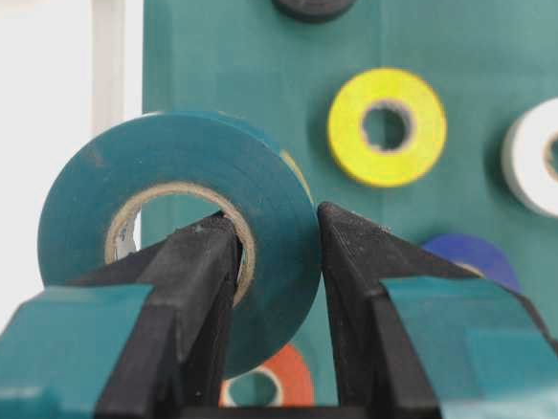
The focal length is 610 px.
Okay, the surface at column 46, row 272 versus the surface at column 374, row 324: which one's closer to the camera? The surface at column 374, row 324.
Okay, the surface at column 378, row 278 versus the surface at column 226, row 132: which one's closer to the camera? The surface at column 378, row 278.
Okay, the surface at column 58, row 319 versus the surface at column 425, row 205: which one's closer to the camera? The surface at column 58, row 319.
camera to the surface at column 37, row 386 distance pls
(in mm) 70 millimeters.
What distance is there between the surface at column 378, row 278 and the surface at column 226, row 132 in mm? 56 millimeters.
